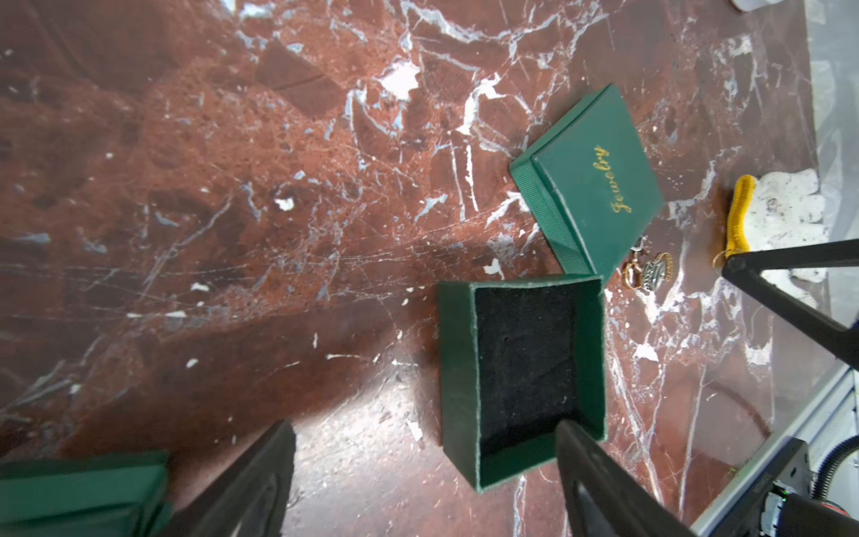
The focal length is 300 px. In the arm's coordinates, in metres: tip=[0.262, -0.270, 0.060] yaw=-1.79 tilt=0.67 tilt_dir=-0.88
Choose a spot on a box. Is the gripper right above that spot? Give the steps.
Box: pixel (520, 330)
Going straight down, the gripper lands at: (380, 389)
Error right in the picture ≈ 0.068 m
Error up in the picture ≈ 0.023 m
Picture right, in the arm's axes = (cos(yaw), sin(yaw)) = (cos(-1.79), sin(-1.79)) = (-0.217, -0.976)
Picture up, in the arm's axes = (-sin(yaw), cos(yaw)) = (0.976, -0.217)
Move = error right × picture right + error up × picture up = 0.068 × (-0.217, -0.976) + 0.023 × (0.976, -0.217) = (0.008, -0.071) m
Goal = tip + move = (0.262, -0.270) + (0.008, -0.071) = (0.270, -0.341) m
Length of the move = √(0.008² + (-0.071)²) = 0.071 m
Lined up (within 0.02 m)? 0.071 ≥ 0.02, so no
